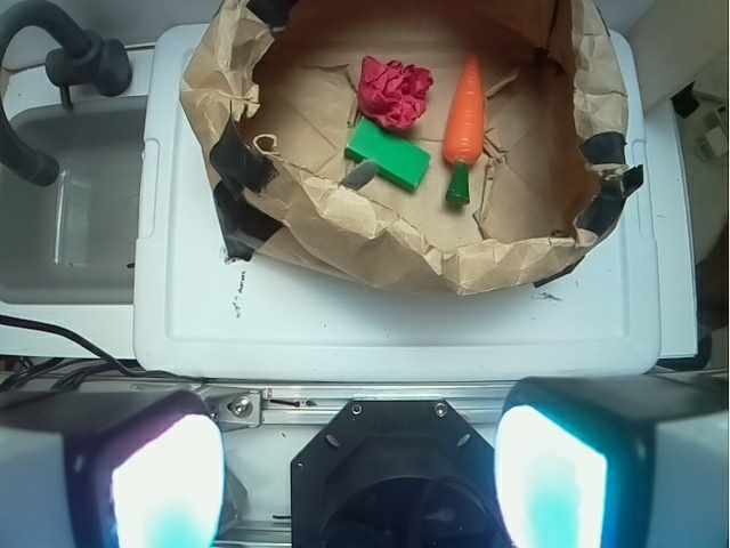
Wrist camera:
Point column 230, row 24 and the white lid located at column 376, row 332: which one is nearer to the camera?
Point column 230, row 24.

What distance separates point column 691, row 258 from the camera? No need to be exact.
Approx. 31 cm.

Camera-to-point column 234, row 394 range? No need to be exact.
Approx. 30 cm.

Depth of point column 339, row 79 from the viewer? No need to be exact.
Approx. 31 cm.

How far does point column 460, row 397 lie from the point of view of this shot? No need to be exact.
Approx. 30 cm.

Can you tell if point column 275, row 59 is more than 20 cm away from the camera? Reply YES or NO.
YES.

Compute the depth of point column 176, row 31 in camera coordinates. No need to be exact.
Approx. 33 cm.

